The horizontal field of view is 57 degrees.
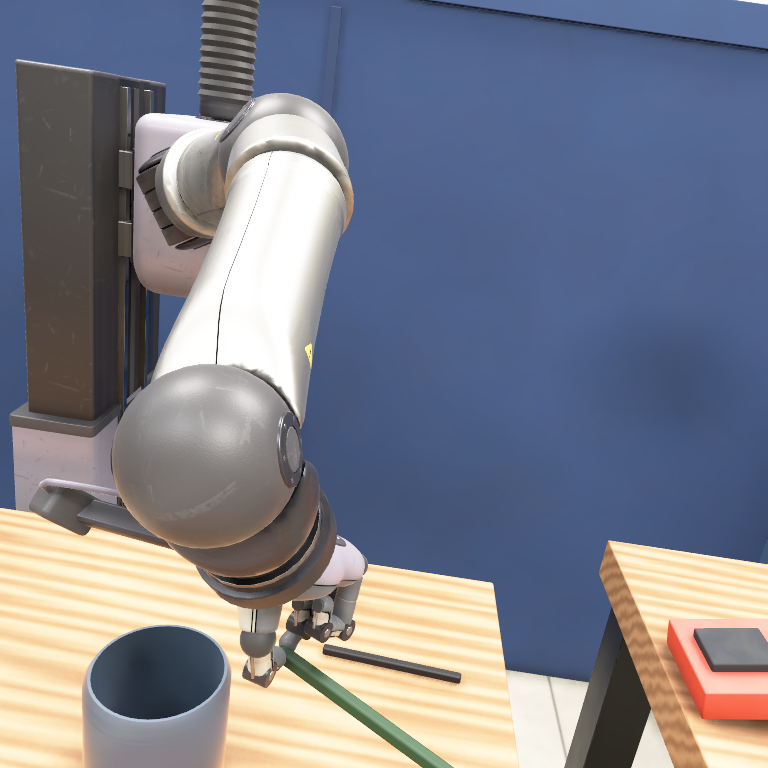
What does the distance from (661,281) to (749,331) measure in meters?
0.216

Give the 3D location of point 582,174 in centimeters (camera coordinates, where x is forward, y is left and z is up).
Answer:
(137.5, -38.5, 40.6)

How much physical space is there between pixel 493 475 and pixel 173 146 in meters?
1.120

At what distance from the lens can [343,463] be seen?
1612mm

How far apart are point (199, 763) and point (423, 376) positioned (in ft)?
3.668

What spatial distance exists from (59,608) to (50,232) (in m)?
0.421

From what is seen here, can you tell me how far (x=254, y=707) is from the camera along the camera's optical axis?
0.592 m

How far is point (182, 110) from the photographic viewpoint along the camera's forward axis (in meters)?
1.380

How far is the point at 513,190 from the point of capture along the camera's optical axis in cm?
139.3

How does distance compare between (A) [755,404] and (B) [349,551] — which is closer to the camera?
(B) [349,551]

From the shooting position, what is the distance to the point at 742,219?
1.385m

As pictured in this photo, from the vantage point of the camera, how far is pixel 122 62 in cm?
135.7

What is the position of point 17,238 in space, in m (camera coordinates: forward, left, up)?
(1.484, 0.767, 0.304)

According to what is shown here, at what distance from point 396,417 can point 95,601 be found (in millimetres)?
943

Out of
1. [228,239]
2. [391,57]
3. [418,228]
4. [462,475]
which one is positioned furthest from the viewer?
[462,475]

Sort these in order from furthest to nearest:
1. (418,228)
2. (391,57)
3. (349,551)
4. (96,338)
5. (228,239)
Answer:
(418,228) → (391,57) → (96,338) → (349,551) → (228,239)

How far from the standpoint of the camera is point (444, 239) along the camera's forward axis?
4.698 feet

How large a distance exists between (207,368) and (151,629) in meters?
0.329

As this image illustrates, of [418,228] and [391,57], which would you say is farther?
[418,228]

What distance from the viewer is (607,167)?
1.368m

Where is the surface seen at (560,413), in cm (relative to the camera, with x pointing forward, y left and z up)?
(154.1, -38.4, -6.4)

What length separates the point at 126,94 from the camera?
0.831m

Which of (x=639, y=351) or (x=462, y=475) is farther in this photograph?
(x=462, y=475)
